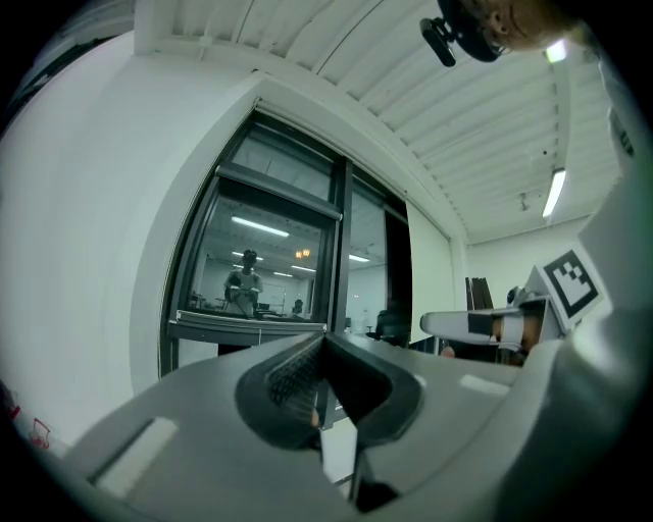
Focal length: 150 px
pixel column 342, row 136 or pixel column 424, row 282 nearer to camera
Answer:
Pixel column 342, row 136
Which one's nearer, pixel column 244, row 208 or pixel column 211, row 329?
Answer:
Pixel column 211, row 329
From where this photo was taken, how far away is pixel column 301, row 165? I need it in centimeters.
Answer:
About 116.2 cm
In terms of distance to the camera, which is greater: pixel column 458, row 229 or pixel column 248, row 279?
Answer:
Pixel column 458, row 229
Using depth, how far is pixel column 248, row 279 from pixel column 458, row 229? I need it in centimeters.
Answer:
About 322.7 cm
